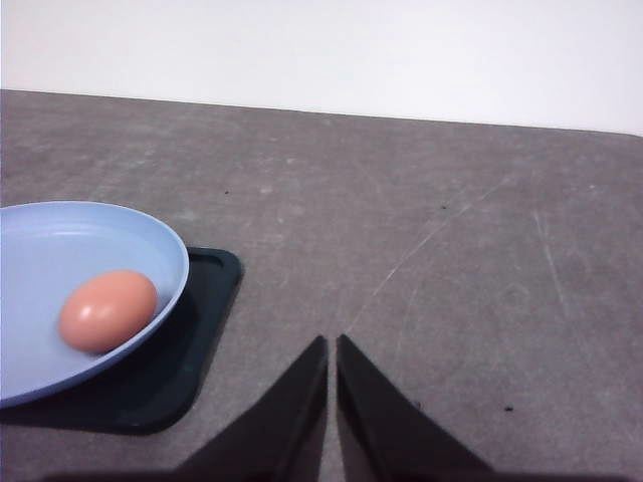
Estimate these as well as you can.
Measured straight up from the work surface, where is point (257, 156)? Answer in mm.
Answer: About 0 millimeters.
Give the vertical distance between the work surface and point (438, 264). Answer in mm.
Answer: About 0 millimeters.
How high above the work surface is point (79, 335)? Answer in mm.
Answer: About 31 millimeters.
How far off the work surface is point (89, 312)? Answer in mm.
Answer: About 40 millimeters.
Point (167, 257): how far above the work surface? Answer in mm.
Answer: About 21 millimeters.
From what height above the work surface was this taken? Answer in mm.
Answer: About 222 millimeters.
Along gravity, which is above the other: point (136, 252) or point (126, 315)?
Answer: Point (126, 315).
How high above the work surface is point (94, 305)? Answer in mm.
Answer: About 42 millimeters.
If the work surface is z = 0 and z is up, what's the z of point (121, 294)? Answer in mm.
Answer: About 42 millimeters.
